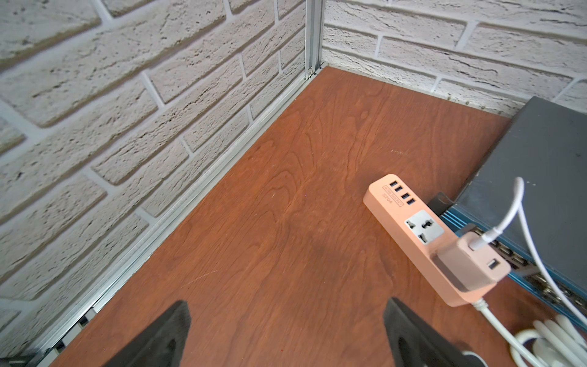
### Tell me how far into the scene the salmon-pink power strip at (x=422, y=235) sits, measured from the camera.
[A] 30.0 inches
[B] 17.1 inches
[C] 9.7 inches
[C]

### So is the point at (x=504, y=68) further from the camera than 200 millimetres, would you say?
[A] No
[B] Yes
[B]

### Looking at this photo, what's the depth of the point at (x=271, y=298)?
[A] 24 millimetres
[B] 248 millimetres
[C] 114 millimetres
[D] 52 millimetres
[B]

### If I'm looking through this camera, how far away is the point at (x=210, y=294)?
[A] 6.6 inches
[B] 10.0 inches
[B]

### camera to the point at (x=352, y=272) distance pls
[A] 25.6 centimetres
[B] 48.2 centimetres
[A]

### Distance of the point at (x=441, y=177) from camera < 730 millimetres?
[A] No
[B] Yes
[B]

